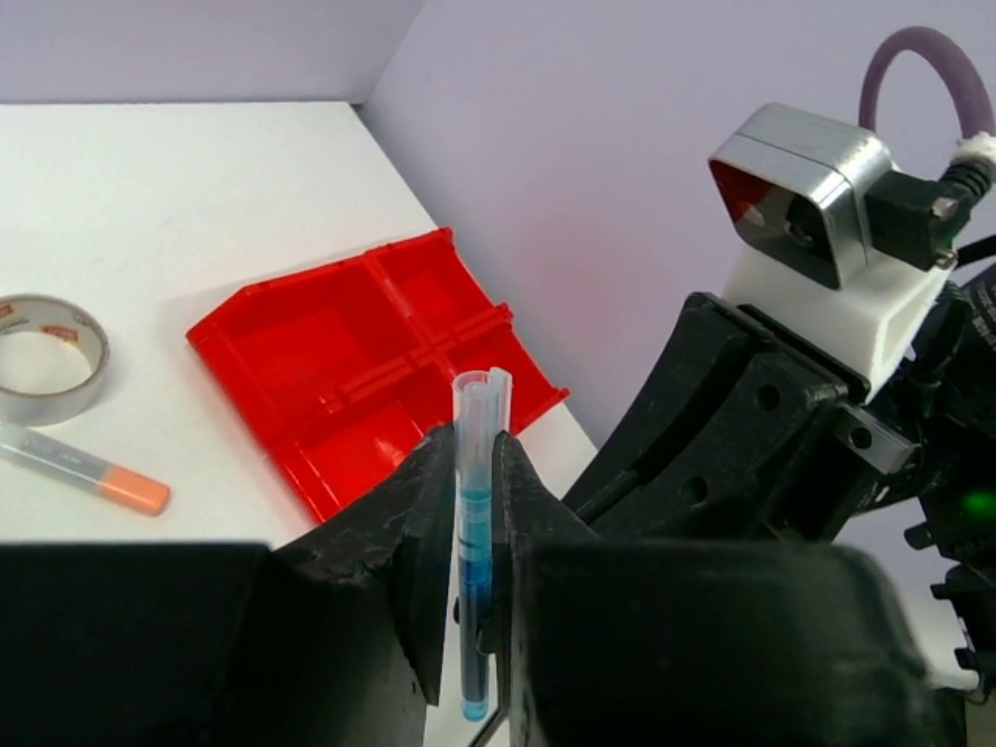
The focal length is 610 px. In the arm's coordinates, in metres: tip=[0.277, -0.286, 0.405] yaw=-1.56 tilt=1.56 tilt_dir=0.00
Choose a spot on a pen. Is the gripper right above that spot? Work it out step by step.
Pen: pixel (475, 514)
Going straight down, the gripper lands at: (473, 447)
Error right in the image ~ 0.011 m
Error up in the image ~ -0.009 m
Image right, in the arm's axes = (cos(yaw), sin(yaw)) = (cos(-1.56), sin(-1.56)) = (0.011, -1.000)
Image up, in the arm's axes = (-sin(yaw), cos(yaw)) = (1.000, 0.011)
Move = error right * image right + error up * image up = 0.011 * (0.011, -1.000) + (-0.009) * (1.000, 0.011) = (-0.009, -0.011) m
New position = tip + move = (0.277, -0.286) + (-0.009, -0.011) = (0.268, -0.297) m
Length of the move = sqrt((-0.009)**2 + (-0.011)**2) = 0.014 m
Lined up (within 0.02 m)? 0.014 < 0.02, so yes
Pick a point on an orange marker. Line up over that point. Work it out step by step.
Orange marker: pixel (91, 469)
Going straight down, the gripper lands at: (473, 447)
Error right in the image ~ -0.082 m
Error up in the image ~ 0.138 m (measured parallel to the ground, though from here the point appears below the landing spot)
Image right, in the arm's axes = (cos(yaw), sin(yaw)) = (cos(-1.56), sin(-1.56)) = (0.011, -1.000)
Image up, in the arm's axes = (-sin(yaw), cos(yaw)) = (1.000, 0.011)
Move = error right * image right + error up * image up = -0.082 * (0.011, -1.000) + 0.138 * (1.000, 0.011) = (0.137, 0.084) m
New position = tip + move = (0.277, -0.286) + (0.137, 0.084) = (0.414, -0.202) m
Length of the move = sqrt(0.137**2 + 0.084**2) = 0.161 m
Lined up to begin with (within 0.02 m)? 0.161 >= 0.02, so no
